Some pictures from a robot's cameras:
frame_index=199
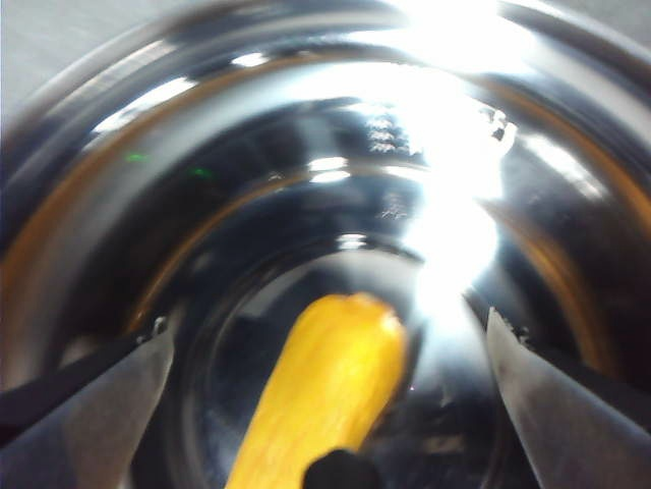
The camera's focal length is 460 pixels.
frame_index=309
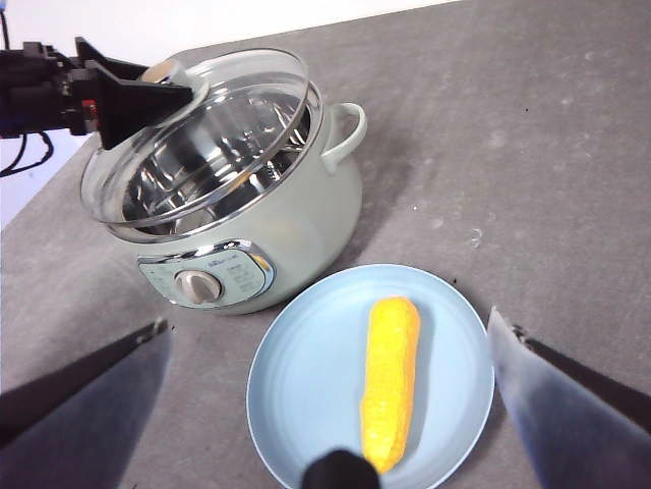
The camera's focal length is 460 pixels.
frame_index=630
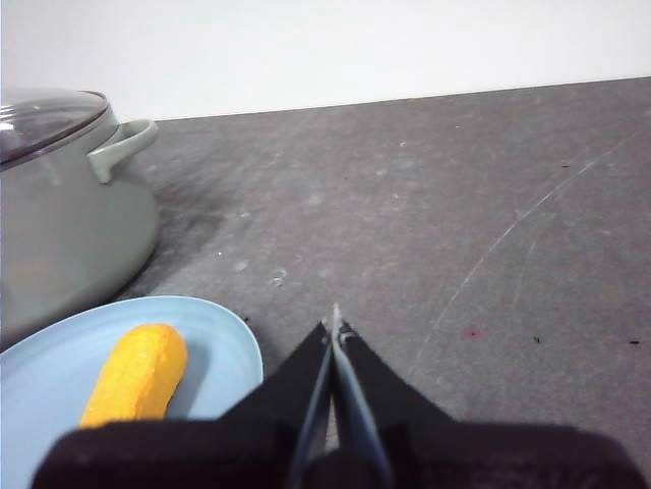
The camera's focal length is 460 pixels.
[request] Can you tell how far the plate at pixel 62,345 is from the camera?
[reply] approximately 31.9 centimetres
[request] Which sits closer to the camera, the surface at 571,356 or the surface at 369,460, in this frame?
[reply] the surface at 369,460
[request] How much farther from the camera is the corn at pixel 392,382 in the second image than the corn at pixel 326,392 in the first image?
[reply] 18.2 centimetres
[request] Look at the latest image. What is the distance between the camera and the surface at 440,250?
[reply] approximately 37.7 centimetres
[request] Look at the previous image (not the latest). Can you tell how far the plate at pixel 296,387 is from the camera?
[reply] approximately 39.3 centimetres
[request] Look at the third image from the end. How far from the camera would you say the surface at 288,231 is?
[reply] approximately 20.7 centimetres
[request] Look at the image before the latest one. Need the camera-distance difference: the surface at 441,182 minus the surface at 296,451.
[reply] approximately 14.3 centimetres
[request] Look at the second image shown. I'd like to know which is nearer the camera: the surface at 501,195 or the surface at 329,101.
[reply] the surface at 501,195
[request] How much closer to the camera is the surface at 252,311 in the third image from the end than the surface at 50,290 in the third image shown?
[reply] 11.1 centimetres
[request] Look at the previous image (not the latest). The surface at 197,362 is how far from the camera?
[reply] approximately 45.5 centimetres
